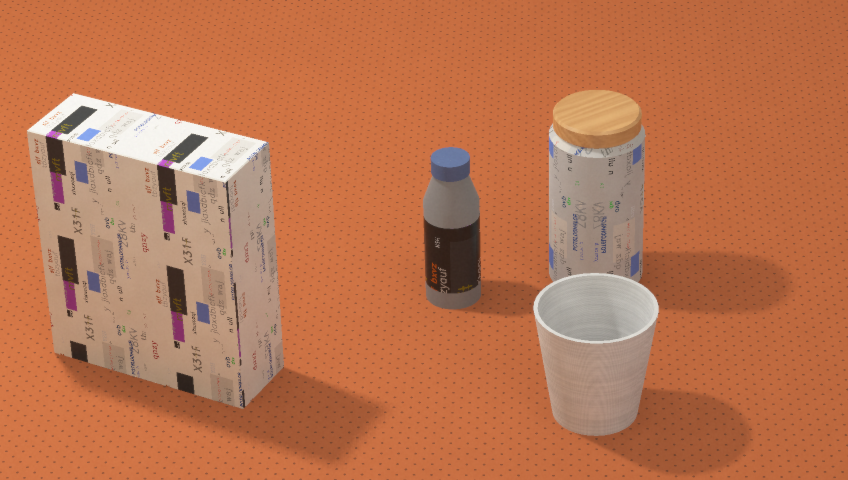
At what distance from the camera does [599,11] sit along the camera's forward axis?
98.02 inches

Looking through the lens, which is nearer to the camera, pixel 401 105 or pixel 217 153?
pixel 217 153

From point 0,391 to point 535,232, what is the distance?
45.9cm

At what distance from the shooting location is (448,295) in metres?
2.073

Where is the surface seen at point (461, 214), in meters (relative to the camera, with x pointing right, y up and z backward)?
(0.029, 0.020, -2.034)

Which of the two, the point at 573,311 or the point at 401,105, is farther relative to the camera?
the point at 401,105

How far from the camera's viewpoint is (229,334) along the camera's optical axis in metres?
1.943

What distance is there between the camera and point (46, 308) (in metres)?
2.096

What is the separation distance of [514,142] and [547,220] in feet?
0.423

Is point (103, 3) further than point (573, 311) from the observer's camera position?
Yes

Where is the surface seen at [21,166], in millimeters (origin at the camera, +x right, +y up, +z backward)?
(-346, 63, -2280)

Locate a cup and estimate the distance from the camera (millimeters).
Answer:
[595, 349], 1880 millimeters

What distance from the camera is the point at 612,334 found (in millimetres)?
1966

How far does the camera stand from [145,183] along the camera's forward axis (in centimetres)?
190.6

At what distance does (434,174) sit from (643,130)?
164 mm

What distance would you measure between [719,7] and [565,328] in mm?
625

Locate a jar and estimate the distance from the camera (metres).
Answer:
(596, 186), 2.023 metres

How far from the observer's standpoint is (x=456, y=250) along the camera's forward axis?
6.726 feet

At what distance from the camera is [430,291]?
208.2 cm
